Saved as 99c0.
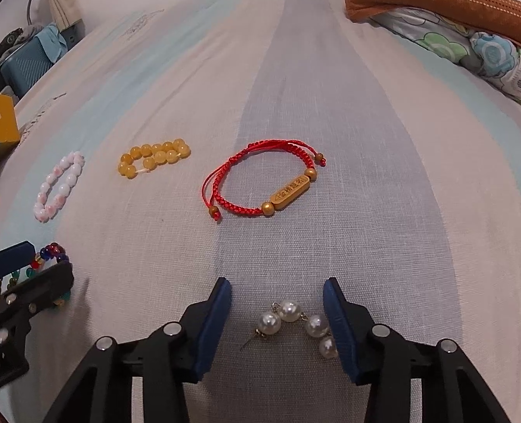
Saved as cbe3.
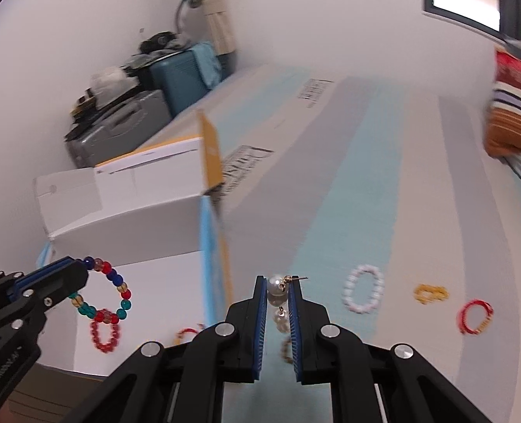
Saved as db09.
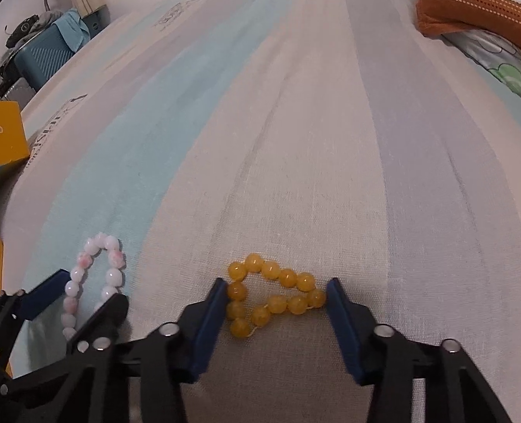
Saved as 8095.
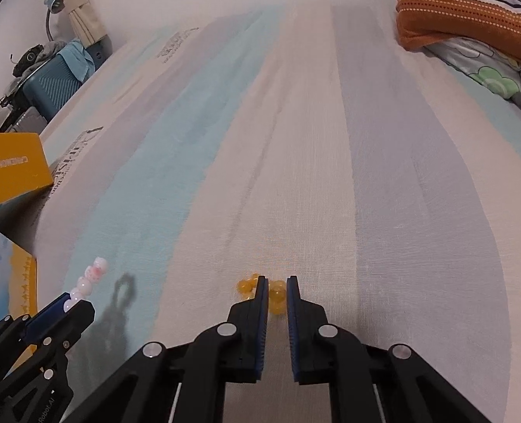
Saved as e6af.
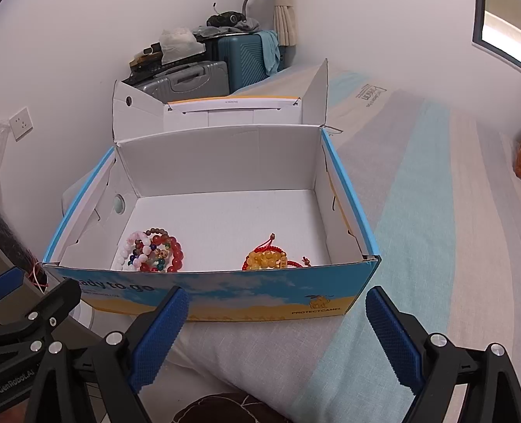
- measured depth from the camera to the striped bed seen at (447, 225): 0.33 metres.
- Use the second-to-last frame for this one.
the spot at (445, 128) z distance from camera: 0.24 metres.
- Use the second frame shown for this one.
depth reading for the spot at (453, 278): 0.28 metres.
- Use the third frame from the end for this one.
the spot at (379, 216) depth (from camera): 0.13 metres.
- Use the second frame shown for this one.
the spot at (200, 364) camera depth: 0.06 metres.
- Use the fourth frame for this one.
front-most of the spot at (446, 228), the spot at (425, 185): The spot at (446, 228).
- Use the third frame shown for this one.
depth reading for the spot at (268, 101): 0.20 metres.
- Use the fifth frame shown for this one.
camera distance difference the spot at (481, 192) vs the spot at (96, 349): 0.35 metres.
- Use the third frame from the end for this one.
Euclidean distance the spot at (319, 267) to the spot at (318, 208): 0.04 metres.
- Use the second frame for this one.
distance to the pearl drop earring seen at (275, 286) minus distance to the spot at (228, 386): -0.13 metres.
